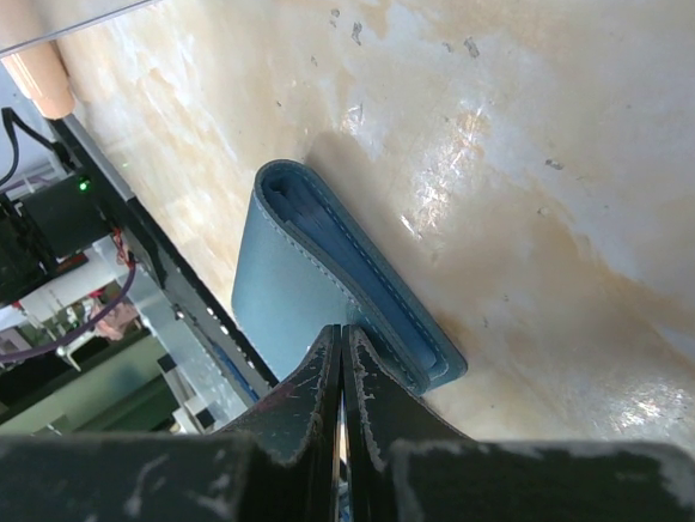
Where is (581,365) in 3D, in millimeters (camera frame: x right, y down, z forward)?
(46, 20, 99)

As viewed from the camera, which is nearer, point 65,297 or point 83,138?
point 83,138

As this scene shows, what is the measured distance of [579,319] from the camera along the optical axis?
93mm

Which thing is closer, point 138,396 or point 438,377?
point 438,377

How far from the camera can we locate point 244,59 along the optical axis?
14.2cm

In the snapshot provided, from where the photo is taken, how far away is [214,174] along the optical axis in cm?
21.8

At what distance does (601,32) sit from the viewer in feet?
0.21

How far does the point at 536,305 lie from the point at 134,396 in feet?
21.13

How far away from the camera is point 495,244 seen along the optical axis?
0.330ft

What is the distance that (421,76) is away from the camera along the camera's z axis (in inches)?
3.66

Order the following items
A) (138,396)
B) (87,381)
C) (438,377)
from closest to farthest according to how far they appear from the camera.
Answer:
(438,377)
(87,381)
(138,396)

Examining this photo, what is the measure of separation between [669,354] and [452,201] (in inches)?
1.84

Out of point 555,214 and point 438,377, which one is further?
point 438,377

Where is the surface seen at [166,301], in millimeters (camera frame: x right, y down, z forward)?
(-183, 41, 528)

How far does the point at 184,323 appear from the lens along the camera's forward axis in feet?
1.66

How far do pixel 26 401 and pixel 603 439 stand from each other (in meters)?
6.31

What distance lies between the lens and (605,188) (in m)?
0.07

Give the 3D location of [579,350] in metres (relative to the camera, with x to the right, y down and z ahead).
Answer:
(0.044, 0.017, 0.097)

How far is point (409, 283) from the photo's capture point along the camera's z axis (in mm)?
135

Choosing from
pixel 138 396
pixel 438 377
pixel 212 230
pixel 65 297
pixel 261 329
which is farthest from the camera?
pixel 138 396

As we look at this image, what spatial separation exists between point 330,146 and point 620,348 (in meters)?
0.08

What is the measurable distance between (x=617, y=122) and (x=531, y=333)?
0.05 m

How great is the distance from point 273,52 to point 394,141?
44 mm
